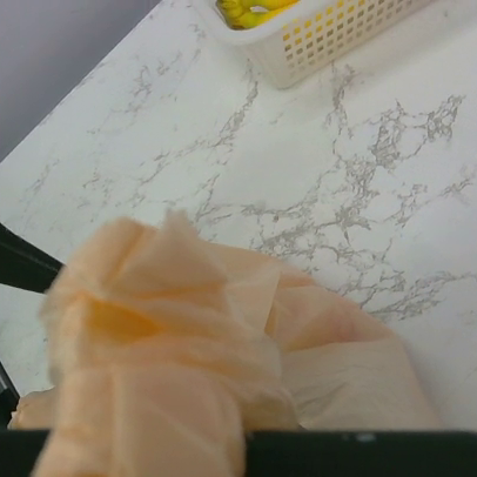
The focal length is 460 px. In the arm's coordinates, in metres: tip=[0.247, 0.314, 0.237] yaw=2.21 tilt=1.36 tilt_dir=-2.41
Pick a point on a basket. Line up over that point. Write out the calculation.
Basket: pixel (308, 35)
Spot straight below the gripper: (315, 441)
Offset right in the picture ≈ 0.045 m
Offset up in the picture ≈ 0.338 m
Picture right, in the arm's axes = (cos(yaw), sin(yaw)) = (cos(2.21), sin(2.21)) = (-0.597, 0.803)
Picture up, in the arm's axes = (-sin(yaw), cos(yaw)) = (-0.803, -0.597)
Move = offset right · picture right + offset up · picture up = 0.045 · (-0.597, 0.803) + 0.338 · (-0.803, -0.597) = (-0.298, -0.166) m
New position = tip + move = (0.247, 0.314) + (-0.298, -0.166) = (-0.051, 0.148) m
Distance to move = √((-0.298)² + (-0.166)²) = 0.341 m
Already lined up (within 0.02 m)? 0.341 ≥ 0.02, so no
